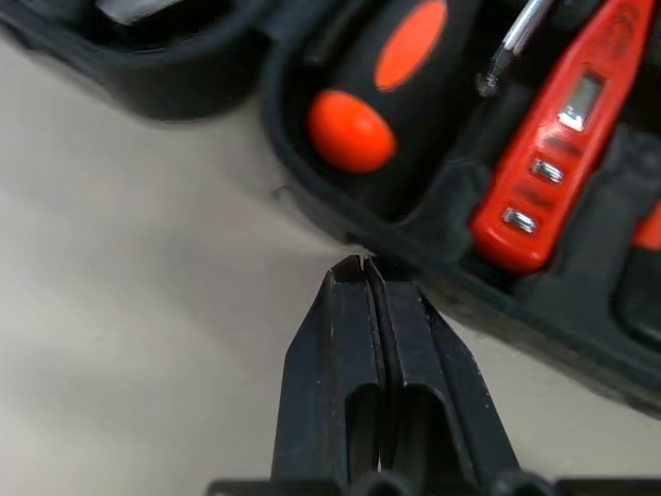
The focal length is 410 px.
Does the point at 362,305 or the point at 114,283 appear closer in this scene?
the point at 362,305

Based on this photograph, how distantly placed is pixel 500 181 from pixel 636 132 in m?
0.038

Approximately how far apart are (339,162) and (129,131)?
0.191 feet

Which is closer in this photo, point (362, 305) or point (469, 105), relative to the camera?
point (362, 305)

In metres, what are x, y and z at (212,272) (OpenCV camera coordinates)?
(-0.030, 0.005, 0.102)

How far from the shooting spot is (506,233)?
0.304ft

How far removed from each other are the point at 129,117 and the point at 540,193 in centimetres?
10.6

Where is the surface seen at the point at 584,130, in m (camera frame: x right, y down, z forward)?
(0.060, -0.029, 0.097)

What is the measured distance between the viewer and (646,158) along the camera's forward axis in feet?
0.323

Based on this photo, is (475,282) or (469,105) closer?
(475,282)

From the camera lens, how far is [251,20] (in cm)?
8.7

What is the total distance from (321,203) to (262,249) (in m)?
0.026

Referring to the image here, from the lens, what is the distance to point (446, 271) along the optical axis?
82mm

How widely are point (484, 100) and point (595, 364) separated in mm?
67

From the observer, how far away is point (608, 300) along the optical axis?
9.1 centimetres

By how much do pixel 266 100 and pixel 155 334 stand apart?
0.199ft

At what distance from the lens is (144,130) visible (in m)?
0.108

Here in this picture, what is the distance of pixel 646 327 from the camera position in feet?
0.286

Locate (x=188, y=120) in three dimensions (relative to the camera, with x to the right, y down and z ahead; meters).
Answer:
(-0.038, -0.035, 0.108)

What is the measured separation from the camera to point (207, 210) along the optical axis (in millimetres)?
105

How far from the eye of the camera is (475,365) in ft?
0.217
